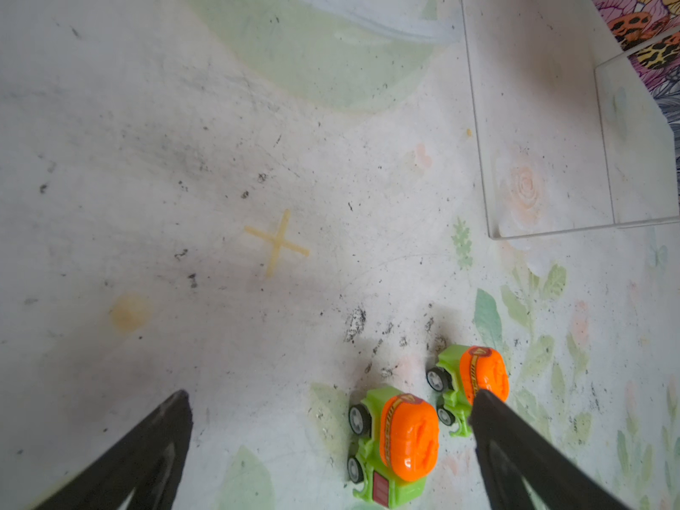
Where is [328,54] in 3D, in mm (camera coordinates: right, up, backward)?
(-6, 106, -158)

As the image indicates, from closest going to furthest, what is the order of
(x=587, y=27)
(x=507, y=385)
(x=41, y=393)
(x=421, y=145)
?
(x=41, y=393) → (x=507, y=385) → (x=421, y=145) → (x=587, y=27)

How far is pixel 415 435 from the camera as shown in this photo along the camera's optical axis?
12.6 cm

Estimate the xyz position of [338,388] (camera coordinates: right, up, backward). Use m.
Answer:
(-0.001, -0.064, -0.149)

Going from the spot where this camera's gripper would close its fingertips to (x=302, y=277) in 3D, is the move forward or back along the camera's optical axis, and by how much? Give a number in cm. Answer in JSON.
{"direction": "forward", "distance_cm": 4.6}

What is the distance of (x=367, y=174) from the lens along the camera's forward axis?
0.548 feet

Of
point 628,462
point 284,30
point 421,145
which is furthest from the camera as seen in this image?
point 628,462

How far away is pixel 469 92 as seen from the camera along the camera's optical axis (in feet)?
0.75

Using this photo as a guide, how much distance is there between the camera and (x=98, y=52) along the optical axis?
10.3 cm

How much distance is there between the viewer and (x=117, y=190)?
104mm

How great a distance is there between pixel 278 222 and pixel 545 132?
306mm

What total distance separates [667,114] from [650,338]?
0.46 m

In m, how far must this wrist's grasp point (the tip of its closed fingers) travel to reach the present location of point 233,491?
0.06

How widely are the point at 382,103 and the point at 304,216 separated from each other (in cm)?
8.9

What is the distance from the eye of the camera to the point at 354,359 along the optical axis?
15.5cm

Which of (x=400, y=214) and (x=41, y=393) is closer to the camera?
(x=41, y=393)

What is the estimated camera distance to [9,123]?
9.0 cm

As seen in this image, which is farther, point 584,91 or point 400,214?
point 584,91

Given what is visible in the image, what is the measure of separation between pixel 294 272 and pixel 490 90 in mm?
230

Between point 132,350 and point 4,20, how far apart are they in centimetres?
11.2

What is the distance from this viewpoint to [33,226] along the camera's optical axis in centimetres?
9.2

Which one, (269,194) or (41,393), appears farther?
(269,194)

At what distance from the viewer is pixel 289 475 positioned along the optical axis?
0.436 feet

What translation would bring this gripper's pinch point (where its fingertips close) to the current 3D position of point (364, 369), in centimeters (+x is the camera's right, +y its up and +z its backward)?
(1.6, -1.0, -6.3)

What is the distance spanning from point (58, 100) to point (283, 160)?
8.3cm

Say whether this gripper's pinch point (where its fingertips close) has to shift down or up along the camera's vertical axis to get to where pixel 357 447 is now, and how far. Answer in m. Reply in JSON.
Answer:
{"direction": "down", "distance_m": 0.046}

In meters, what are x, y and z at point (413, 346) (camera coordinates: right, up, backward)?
(0.045, -0.052, -0.178)
